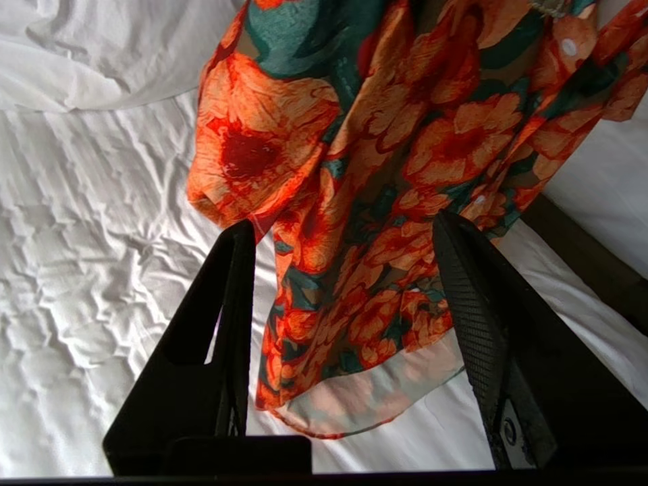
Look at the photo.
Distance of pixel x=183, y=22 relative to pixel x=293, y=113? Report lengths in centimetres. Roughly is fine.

It's about 79 cm.

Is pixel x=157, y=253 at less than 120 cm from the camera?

yes

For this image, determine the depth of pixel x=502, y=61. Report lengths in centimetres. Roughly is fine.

Close to 28 cm.

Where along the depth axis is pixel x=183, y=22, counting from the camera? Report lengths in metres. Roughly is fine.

It's roughly 0.85 m from the lens.

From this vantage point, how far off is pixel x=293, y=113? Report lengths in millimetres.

Close to 206 mm.

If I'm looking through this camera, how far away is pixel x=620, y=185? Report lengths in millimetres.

I'd estimate 1168 mm.

